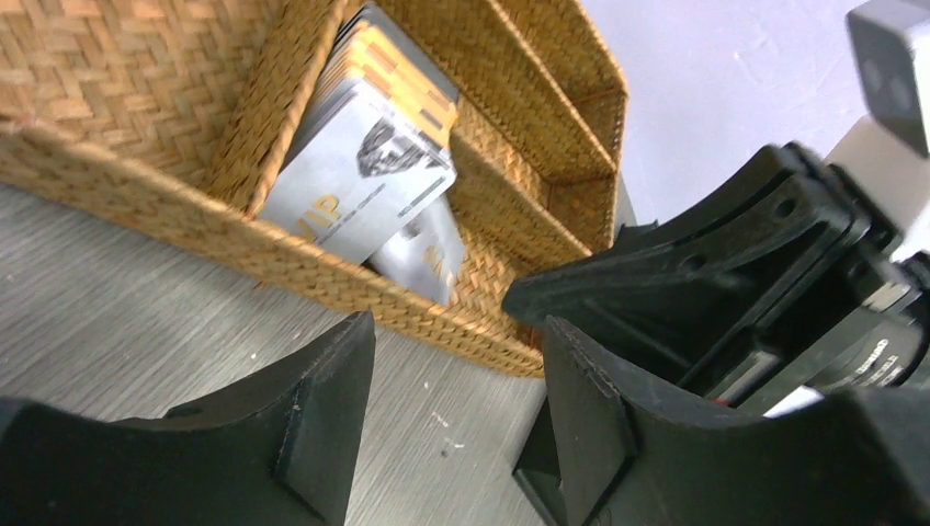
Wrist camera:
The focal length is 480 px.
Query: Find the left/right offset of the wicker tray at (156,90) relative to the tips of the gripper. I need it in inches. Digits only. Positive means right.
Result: -4.4
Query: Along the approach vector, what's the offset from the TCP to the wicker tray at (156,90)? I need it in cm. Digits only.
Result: 8.2
